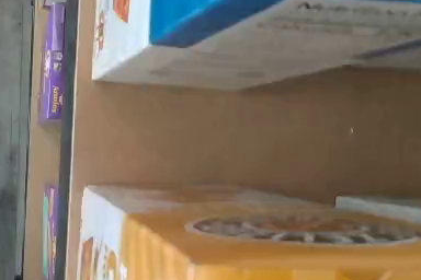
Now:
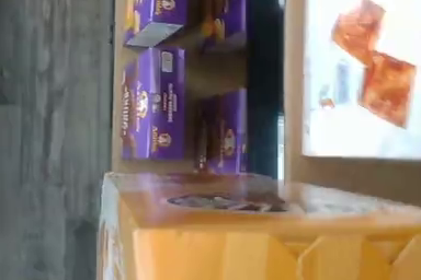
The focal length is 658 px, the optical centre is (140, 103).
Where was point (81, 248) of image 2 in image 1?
[0, 218]
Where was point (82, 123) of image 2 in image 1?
[3, 88]
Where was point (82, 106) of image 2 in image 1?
[3, 71]
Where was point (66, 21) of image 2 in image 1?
out of view
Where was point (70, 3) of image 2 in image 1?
out of view
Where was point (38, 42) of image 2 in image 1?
out of view
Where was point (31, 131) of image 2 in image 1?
out of view
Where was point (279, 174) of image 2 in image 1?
[73, 103]
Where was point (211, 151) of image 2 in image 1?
hidden
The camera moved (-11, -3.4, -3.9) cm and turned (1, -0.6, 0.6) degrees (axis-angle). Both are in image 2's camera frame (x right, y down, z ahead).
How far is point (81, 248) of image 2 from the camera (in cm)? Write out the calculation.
In image 1: (0, 218)
Lens distortion: small
Without the rotation = (0, 218) rotated by (-1, 0.6, -0.6) degrees = (8, 231)
Shift in x = 8 - 81 = -73 px
Pixels from centre = 8 - 140 = -132 px
Depth = (focal length · move right - pixels from centre · move ahead) / shift = (658 · (-11) - (-132) · (-3.9)) / (-73) = (-7238 - 514.8) / (-73) = -7752.8 / (-73) = 106.2 cm
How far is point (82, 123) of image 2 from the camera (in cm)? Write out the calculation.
In image 1: (3, 88)
Lens distortion: small
Without the rotation = (3, 88) rotated by (-1, 0.6, -0.6) degrees = (10, 101)
Shift in x = 10 - 82 = -72 px
Pixels from centre = 10 - 140 = -130 px
Depth = (focal length · move right - pixels from centre · move ahead) / shift = (658 · (-11) - (-130) · (-3.9)) / (-72) = (-7238 - 507) / (-72) = -7745 / (-72) = 107.6 cm
